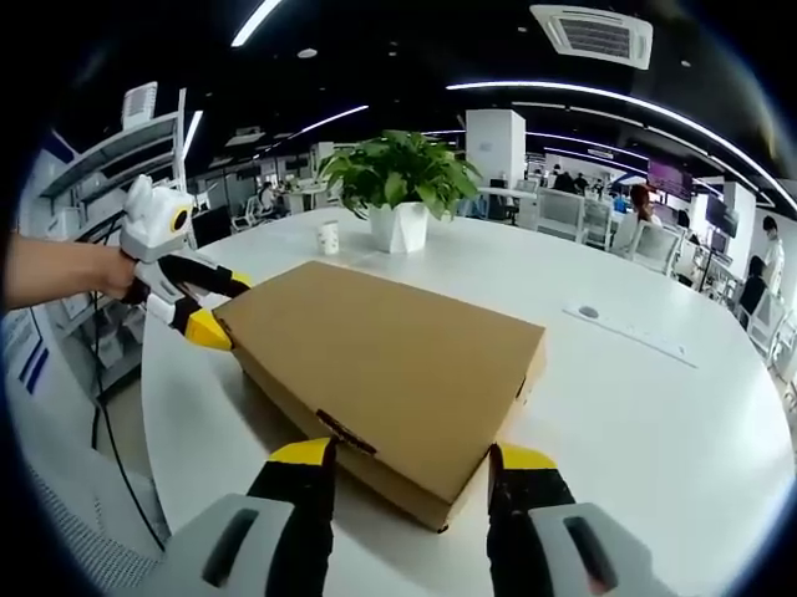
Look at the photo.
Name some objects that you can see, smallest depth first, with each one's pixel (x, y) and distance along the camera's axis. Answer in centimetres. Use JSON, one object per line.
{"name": "green potted plant", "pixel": [397, 178], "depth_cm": 45.7}
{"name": "white cup", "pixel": [328, 233], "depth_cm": 62.5}
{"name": "black monitor", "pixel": [209, 226], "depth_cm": 179.6}
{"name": "white office chair", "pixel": [561, 214], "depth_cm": 191.8}
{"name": "white office chair", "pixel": [597, 223], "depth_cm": 212.9}
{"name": "white office chair", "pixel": [253, 214], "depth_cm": 435.2}

